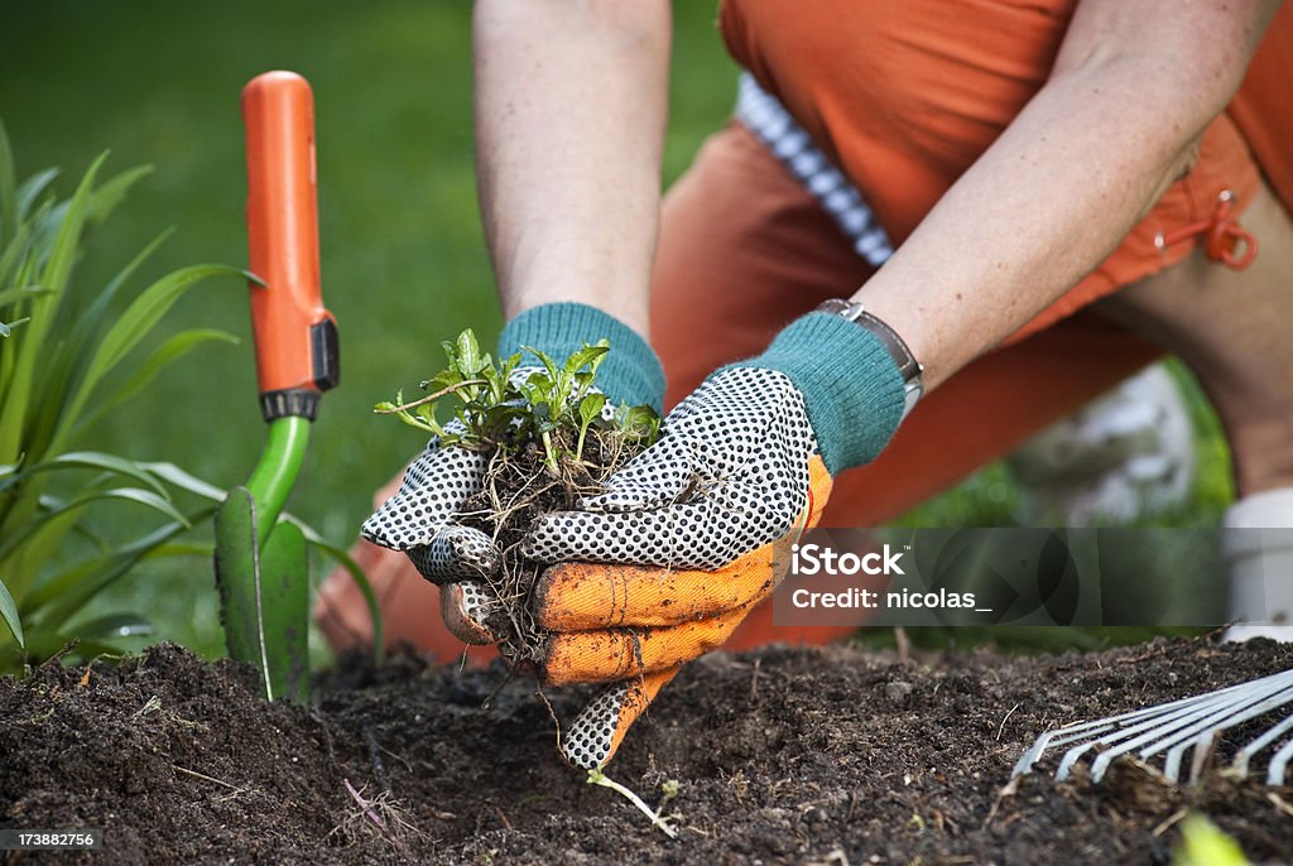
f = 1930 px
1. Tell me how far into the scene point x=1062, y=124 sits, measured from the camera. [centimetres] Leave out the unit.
79.4
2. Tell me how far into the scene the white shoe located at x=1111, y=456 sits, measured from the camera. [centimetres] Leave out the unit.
128.7
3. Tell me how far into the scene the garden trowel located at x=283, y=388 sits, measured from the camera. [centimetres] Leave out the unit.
85.9
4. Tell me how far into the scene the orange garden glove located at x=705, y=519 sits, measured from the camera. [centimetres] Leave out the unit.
70.0
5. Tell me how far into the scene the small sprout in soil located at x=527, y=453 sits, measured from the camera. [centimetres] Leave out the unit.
73.2
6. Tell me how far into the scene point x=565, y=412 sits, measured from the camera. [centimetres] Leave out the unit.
72.6
